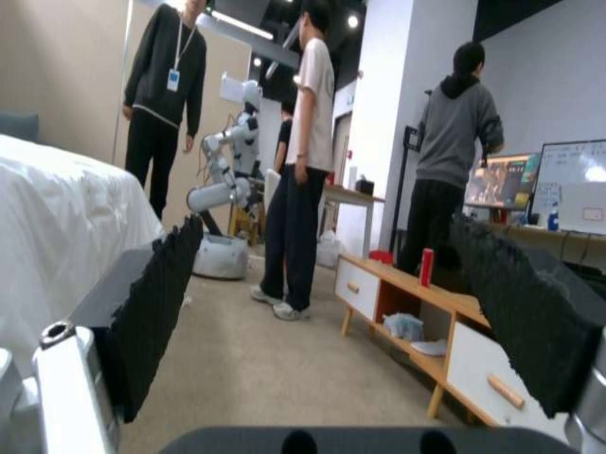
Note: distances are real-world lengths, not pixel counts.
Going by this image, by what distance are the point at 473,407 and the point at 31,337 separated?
3.907ft

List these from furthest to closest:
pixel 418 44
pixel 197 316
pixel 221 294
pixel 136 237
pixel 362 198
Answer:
pixel 418 44
pixel 362 198
pixel 221 294
pixel 197 316
pixel 136 237

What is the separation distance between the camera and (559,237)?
194.3cm

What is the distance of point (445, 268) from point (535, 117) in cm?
347.3

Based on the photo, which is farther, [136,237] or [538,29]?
[538,29]

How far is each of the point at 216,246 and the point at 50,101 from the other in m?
2.175

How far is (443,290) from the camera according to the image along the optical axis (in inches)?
58.23

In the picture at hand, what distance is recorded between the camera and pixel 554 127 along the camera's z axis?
3.706m

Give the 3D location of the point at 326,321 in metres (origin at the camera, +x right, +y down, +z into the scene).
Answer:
(0.153, 0.492, 2.070)

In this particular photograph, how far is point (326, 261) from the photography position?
3.890 metres

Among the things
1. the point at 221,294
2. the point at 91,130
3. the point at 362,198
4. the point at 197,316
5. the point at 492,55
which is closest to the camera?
the point at 197,316

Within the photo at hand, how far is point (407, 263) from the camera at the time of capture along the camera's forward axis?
7.065 ft

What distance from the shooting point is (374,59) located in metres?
4.377

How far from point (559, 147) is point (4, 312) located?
469.9cm

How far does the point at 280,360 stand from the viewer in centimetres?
141.6

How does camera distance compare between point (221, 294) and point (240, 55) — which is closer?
point (221, 294)

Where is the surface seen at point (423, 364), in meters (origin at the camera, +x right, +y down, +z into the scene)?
(0.494, 0.438, 1.262)

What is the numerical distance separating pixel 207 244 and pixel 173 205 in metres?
1.375

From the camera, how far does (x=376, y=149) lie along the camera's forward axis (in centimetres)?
401.9

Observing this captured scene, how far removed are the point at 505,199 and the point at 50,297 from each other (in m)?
2.767

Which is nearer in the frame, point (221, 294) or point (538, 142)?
point (221, 294)

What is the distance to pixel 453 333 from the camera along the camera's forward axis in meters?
1.158

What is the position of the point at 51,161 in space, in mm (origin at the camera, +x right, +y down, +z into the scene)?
(-618, -114, 741)
